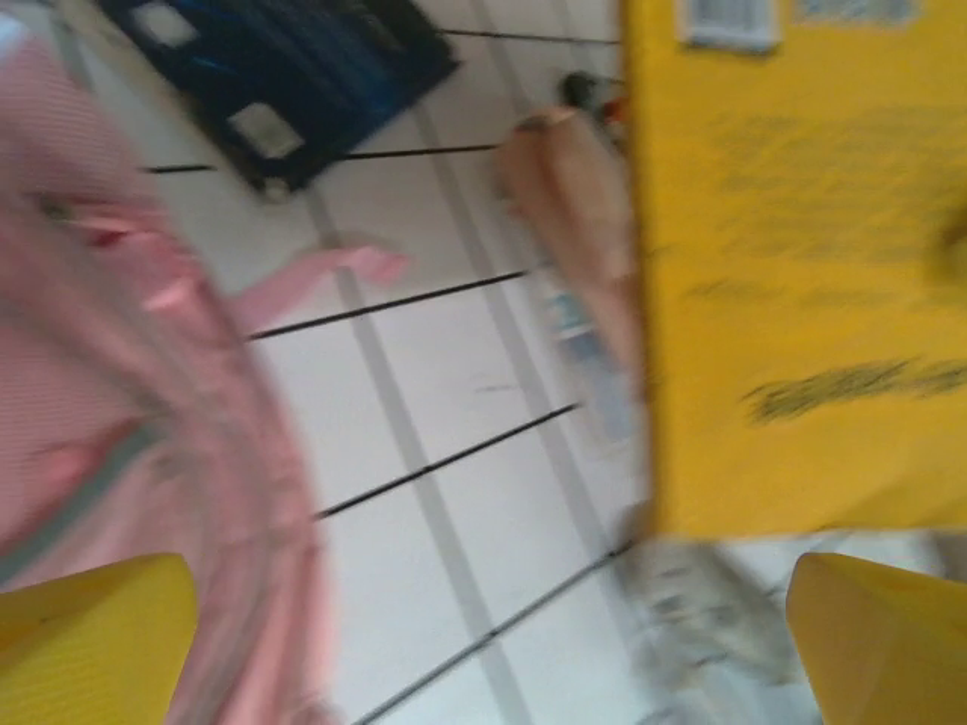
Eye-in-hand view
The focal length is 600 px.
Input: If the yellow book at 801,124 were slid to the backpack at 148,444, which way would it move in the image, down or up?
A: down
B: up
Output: A
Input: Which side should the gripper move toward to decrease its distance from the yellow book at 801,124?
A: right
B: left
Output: A
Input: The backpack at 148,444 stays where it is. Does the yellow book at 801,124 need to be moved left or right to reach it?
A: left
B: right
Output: A
